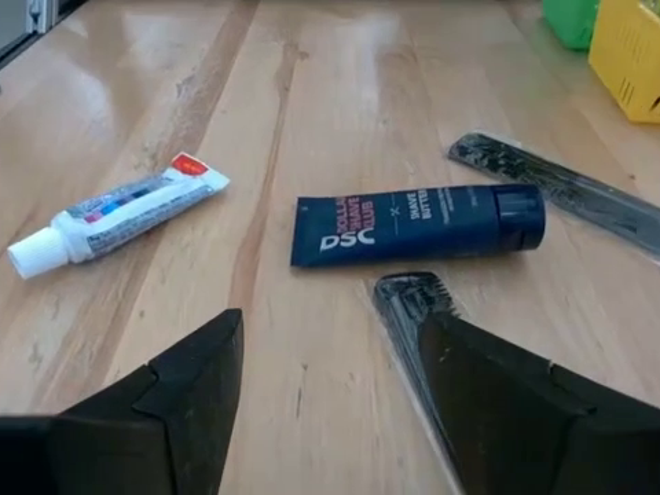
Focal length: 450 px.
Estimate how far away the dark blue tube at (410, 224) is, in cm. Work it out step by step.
Real size ≈ 10.1 cm
Edge pixels: (295, 233), (543, 215)
Apparent size = sqrt((543 - 295)^2 + (233 - 215)^2) = 249 px
Depth = focal length * real size / apparent size = 450 * 10.1 / 249 = 18.3 cm
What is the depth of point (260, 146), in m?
0.26
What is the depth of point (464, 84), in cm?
31.4
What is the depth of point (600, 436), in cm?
5.3
